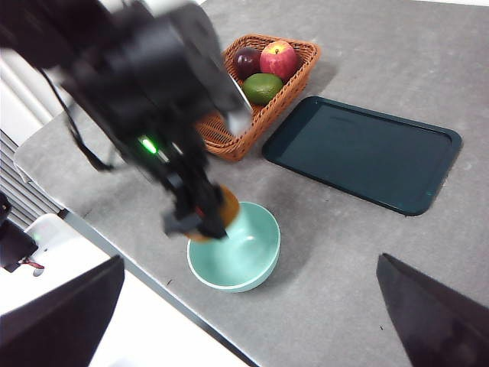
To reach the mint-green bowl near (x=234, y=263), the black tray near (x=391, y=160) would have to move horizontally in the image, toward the left.
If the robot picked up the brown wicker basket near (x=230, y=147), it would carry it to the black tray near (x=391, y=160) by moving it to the right in the frame.
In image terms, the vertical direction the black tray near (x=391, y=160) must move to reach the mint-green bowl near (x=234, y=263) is down.
